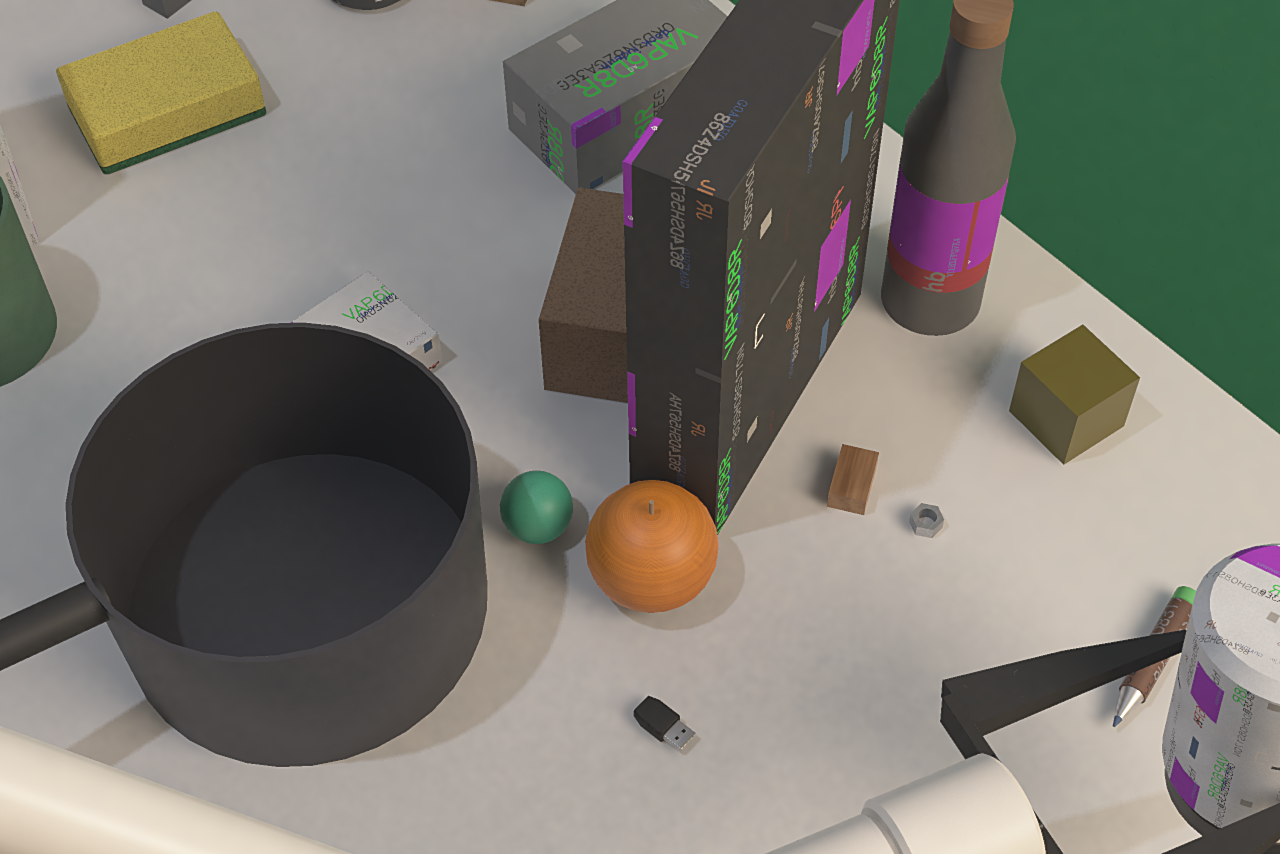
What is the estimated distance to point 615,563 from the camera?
992mm

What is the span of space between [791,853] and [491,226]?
54.6cm

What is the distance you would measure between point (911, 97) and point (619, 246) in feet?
2.326

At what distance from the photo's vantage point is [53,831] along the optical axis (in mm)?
625

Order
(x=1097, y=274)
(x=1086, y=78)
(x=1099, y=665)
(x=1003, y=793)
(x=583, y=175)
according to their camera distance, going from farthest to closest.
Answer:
(x=1097, y=274) > (x=1086, y=78) > (x=583, y=175) > (x=1099, y=665) > (x=1003, y=793)

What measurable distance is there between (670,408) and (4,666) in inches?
13.48

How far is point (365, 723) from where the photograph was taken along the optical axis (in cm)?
96.4

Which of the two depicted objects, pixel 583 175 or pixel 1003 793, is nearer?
pixel 1003 793

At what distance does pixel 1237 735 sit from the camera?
78.0cm

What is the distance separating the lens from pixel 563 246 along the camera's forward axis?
3.602 feet

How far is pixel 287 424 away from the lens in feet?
3.501

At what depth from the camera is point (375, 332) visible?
1.112m

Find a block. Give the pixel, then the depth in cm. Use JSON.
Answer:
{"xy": [852, 479], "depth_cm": 106.7}

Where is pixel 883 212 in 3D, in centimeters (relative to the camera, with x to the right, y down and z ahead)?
(15.1, -13.3, 120.0)

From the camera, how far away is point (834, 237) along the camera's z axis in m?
1.042

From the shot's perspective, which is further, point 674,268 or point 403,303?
point 403,303

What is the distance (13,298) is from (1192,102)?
0.863 m

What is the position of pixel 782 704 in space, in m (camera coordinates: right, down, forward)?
(0.074, 0.144, 1.002)

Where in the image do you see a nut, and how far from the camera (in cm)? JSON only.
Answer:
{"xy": [928, 513], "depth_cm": 106.5}
